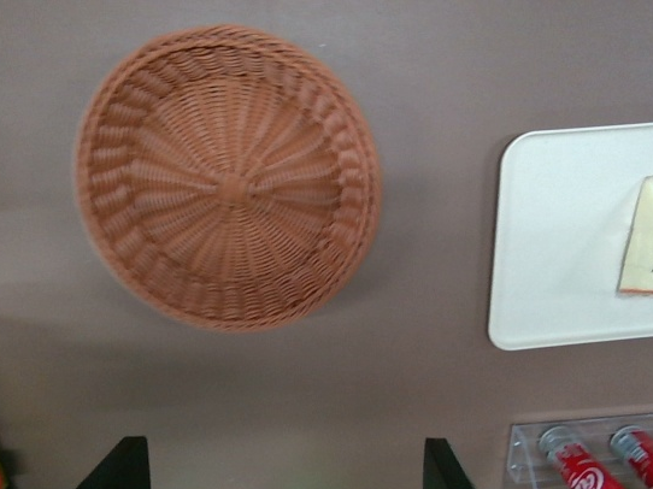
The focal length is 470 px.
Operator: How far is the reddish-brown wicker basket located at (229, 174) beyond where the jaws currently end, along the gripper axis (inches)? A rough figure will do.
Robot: 14
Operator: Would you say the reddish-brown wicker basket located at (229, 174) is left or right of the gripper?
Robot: left
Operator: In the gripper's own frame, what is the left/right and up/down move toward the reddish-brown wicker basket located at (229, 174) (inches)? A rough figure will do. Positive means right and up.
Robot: (-3, 5)
